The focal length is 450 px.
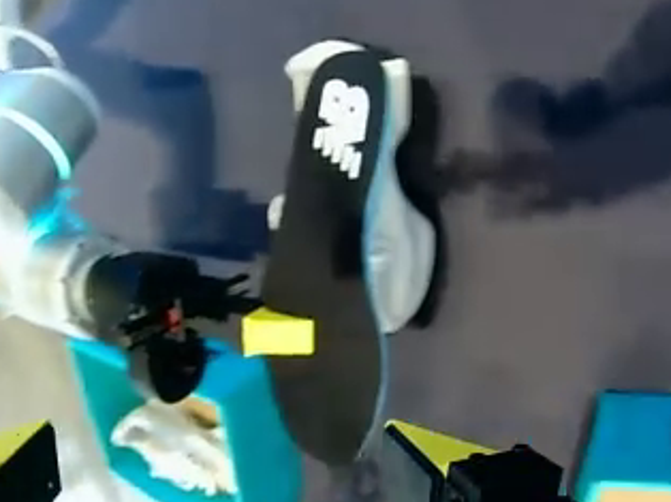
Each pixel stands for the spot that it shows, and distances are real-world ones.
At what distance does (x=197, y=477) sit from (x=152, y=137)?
539 mm

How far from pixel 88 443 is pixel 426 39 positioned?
3721 millimetres

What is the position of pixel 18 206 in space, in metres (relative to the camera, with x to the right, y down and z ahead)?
(-0.256, -0.039, 0.303)

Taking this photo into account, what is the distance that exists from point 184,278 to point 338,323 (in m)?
0.12

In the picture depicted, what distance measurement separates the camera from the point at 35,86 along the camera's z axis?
31.9cm

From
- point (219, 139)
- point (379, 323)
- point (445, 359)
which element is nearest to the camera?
point (379, 323)

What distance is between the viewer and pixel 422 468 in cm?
8.7

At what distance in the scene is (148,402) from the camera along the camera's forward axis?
2.458 ft

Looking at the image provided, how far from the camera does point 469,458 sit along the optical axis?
0.09 m

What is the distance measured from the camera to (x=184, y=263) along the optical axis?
32.2cm

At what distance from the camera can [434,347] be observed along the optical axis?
1.615ft

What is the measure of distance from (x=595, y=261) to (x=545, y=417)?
178mm

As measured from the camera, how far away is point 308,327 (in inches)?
10.59

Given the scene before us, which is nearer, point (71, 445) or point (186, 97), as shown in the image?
point (186, 97)

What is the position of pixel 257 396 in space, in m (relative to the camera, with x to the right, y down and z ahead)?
(-0.093, 0.183, 0.543)

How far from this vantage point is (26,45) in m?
0.73

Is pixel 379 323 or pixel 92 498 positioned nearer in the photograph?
pixel 379 323

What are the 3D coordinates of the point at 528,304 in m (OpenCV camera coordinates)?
(0.200, 0.052, 0.430)

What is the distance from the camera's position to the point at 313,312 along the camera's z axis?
0.27 metres

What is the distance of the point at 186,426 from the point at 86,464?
3473mm

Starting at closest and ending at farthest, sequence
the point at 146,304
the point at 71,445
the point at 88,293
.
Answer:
1. the point at 146,304
2. the point at 88,293
3. the point at 71,445

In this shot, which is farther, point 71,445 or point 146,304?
point 71,445

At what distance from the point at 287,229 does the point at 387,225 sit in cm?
15.6
